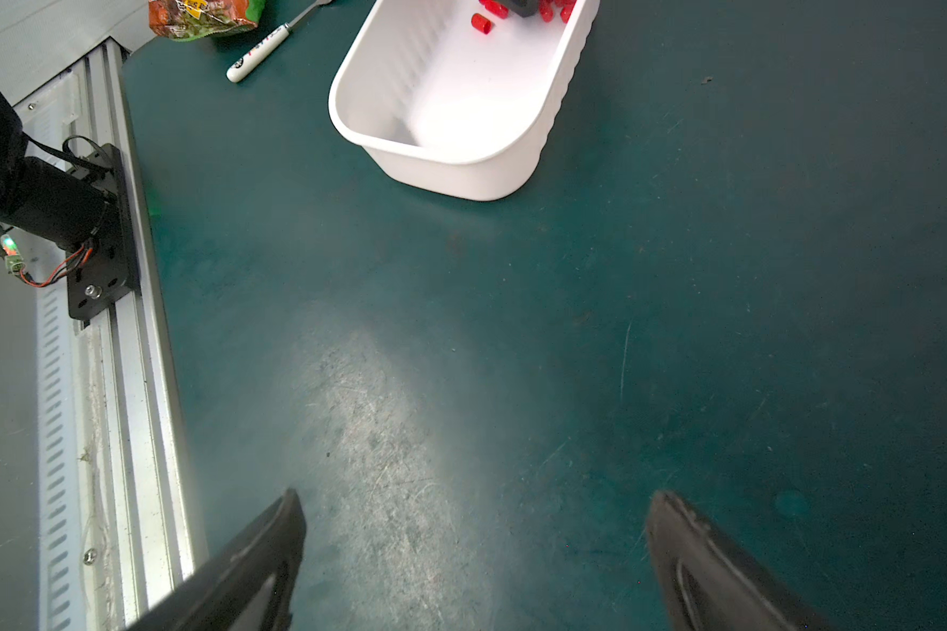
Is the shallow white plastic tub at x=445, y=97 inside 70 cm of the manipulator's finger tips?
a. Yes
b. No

a

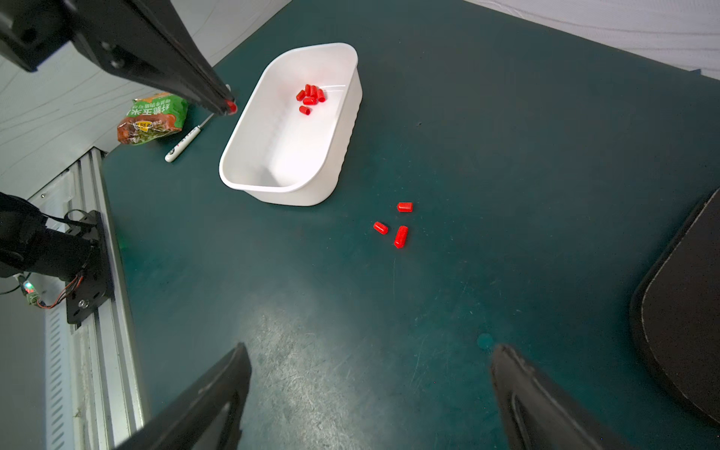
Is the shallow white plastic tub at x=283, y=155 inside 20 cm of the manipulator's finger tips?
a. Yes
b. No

b

